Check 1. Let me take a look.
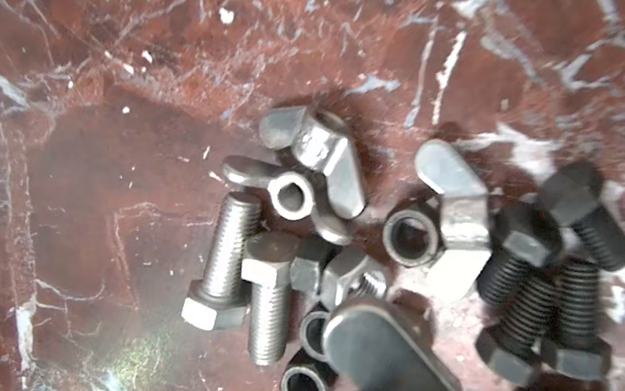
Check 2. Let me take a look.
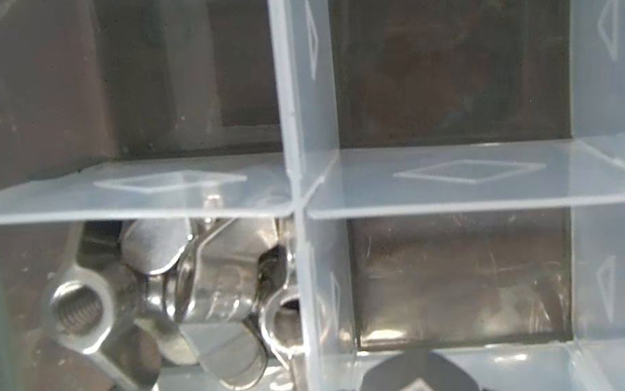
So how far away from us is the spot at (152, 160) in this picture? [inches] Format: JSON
{"value_in": 6.1}
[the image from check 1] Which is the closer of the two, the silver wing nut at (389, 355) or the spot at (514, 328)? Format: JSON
{"value": "silver wing nut at (389, 355)"}
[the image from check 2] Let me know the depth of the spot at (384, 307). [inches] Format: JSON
{"value_in": 6.1}
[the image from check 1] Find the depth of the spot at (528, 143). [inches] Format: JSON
{"value_in": 6.0}
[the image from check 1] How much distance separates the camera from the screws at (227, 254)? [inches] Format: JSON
{"value_in": 7.9}
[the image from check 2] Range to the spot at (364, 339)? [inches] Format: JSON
{"value_in": 6.3}
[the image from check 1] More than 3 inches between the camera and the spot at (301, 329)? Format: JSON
{"value": true}
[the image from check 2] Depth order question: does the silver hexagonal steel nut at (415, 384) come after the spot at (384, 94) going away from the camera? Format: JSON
{"value": false}
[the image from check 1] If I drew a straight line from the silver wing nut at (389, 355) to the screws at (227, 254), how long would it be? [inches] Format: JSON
{"value_in": 4.7}
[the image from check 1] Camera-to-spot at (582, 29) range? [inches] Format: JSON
{"value_in": 5.4}
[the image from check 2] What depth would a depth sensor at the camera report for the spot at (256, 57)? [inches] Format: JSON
{"value_in": 5.6}
